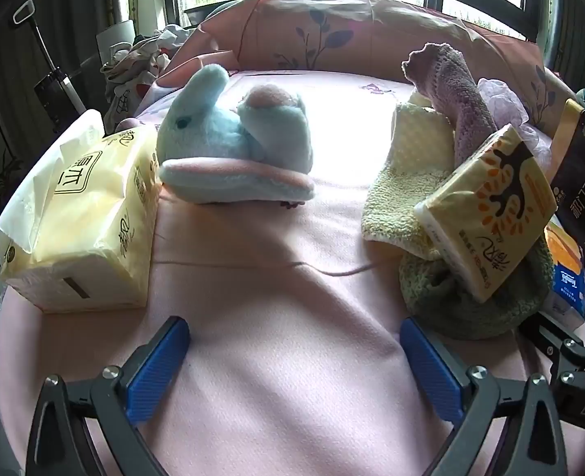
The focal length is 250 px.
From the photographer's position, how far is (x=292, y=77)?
0.363 meters

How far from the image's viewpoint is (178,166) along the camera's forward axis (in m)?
0.095

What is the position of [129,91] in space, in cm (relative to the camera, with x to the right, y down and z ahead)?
(-37.6, -34.1, 41.2)

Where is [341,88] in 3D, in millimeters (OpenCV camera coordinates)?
(73, -226, 323)

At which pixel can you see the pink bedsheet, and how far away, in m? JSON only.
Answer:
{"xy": [296, 307], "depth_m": 0.111}

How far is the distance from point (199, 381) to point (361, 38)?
1.902ft

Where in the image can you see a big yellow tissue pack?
(79, 222)

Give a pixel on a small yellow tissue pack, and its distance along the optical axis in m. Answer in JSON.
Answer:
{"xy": [488, 213], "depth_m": 0.081}

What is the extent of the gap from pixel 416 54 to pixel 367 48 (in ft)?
1.231

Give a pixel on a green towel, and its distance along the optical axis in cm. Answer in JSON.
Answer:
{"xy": [471, 302], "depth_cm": 9.1}

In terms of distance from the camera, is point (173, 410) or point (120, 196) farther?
point (120, 196)

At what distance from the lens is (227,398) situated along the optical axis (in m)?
0.083

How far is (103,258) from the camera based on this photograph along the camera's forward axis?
0.080m

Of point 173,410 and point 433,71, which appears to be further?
point 433,71

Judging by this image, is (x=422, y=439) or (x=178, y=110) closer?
(x=422, y=439)

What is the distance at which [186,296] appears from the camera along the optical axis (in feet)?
0.381

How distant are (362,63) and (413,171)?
16.70 inches

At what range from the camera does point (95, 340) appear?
0.094 meters

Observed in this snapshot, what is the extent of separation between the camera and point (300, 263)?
0.388 feet

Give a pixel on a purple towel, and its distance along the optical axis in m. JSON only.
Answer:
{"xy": [454, 99], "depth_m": 0.111}

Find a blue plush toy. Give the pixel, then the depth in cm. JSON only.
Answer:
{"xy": [235, 143], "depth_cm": 12.6}

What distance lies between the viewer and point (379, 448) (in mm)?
66

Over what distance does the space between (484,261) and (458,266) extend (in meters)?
0.012
